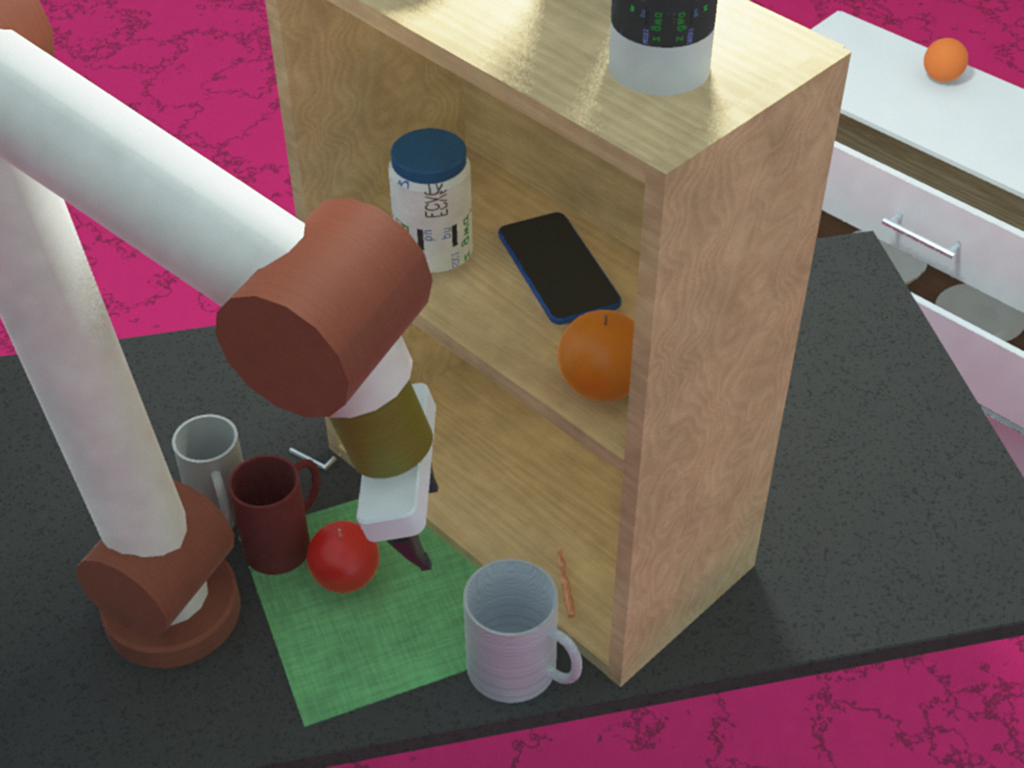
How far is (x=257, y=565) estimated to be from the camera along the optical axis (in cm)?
151.9

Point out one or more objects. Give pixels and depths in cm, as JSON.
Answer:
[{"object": "jar", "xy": [433, 195], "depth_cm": 130.0}, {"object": "phone", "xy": [558, 267], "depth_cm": 136.6}]

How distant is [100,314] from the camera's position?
3.961 feet

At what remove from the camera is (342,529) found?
4.855 ft

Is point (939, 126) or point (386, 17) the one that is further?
point (939, 126)

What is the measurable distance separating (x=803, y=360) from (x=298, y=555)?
0.662 metres

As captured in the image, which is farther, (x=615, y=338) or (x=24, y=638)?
(x=24, y=638)

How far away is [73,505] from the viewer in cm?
159.6

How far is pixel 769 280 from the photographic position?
3.888 ft

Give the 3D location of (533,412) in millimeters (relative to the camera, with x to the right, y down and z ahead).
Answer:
(25, 33, 1669)

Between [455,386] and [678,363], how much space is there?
0.593m

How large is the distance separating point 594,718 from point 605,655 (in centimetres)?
87.0

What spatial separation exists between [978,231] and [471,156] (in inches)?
36.39

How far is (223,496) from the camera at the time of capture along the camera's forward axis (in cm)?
148.9

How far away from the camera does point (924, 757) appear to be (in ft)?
7.258

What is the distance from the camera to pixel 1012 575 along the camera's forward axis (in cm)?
152.2

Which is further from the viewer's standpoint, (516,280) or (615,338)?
(516,280)

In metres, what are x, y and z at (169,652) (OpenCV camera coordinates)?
(-0.341, 0.267, 1.423)
